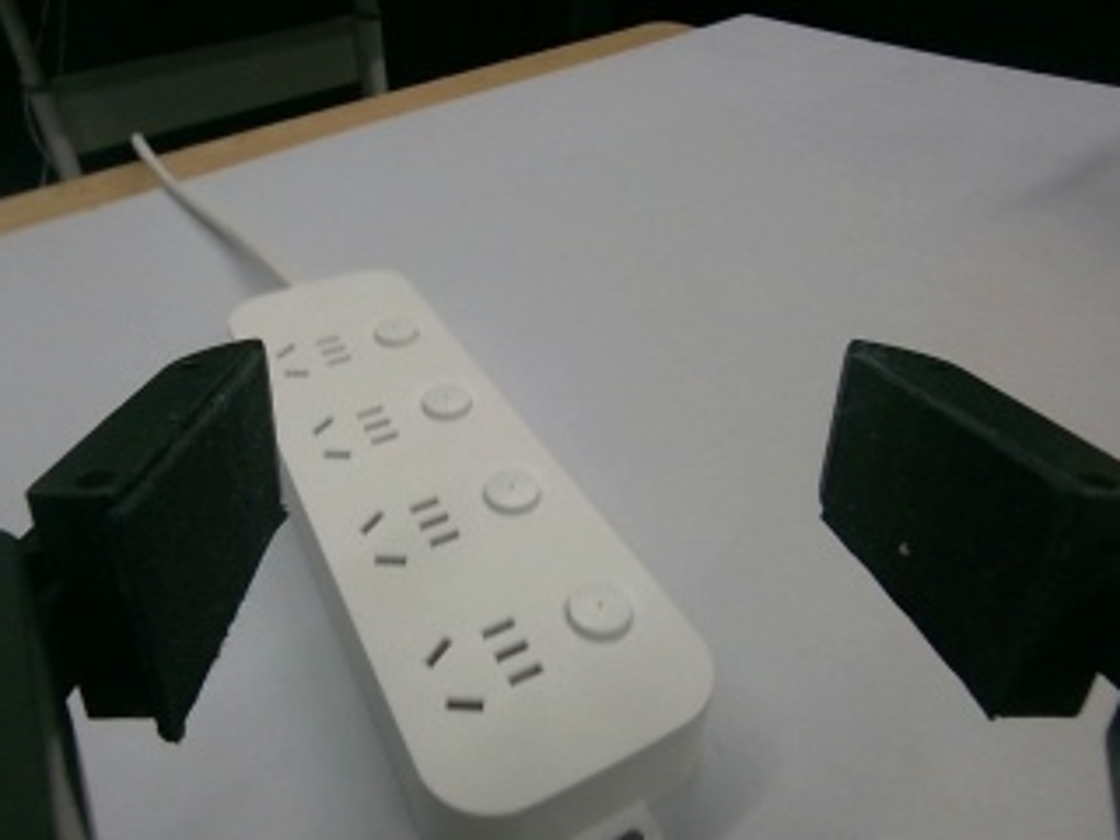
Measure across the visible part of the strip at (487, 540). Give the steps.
Actual span ≈ 6.8 cm
Edges: (340, 600), (587, 500)
Span in the image = √((587 − 340)² + (600 − 500)²) = 266 px
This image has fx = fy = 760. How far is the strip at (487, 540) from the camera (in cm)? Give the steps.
Depth = focal length × actual span / span in the image = 760 × 6.8 / 266 = 19.4 cm
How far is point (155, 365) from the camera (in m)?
0.298
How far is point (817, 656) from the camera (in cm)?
19.9
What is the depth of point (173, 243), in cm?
38.1
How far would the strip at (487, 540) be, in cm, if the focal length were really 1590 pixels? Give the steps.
Depth = focal length × actual span / span in the image = 1590 × 6.8 / 266 = 40.6 cm
